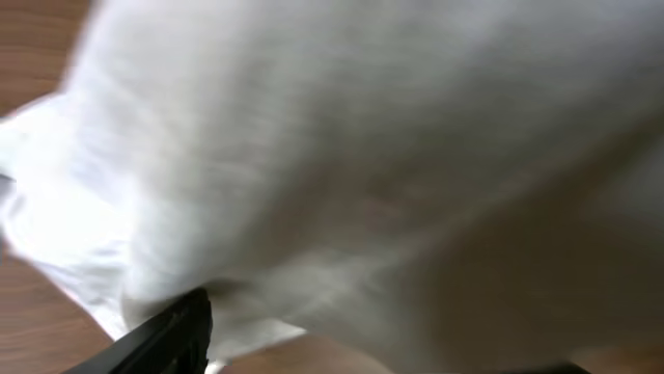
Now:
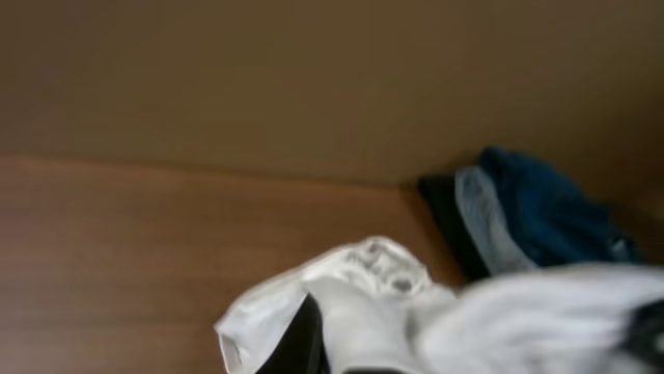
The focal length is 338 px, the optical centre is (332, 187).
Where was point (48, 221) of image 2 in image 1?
out of view
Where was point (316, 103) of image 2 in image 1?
out of view
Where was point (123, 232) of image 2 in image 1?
out of view
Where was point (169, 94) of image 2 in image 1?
out of view
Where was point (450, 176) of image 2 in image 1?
out of view
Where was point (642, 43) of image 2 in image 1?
out of view
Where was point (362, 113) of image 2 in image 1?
out of view
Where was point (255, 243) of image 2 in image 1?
[56, 47]
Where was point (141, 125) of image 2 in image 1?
out of view
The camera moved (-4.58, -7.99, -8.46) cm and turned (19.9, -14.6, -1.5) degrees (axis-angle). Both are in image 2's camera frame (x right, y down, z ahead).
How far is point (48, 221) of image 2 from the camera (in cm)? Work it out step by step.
Match in image 1: out of view, so can't triangulate
Estimated depth ≈ 37.7 cm
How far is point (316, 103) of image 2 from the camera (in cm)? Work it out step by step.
Match in image 1: out of view, so can't triangulate
Estimated depth ≈ 43.3 cm
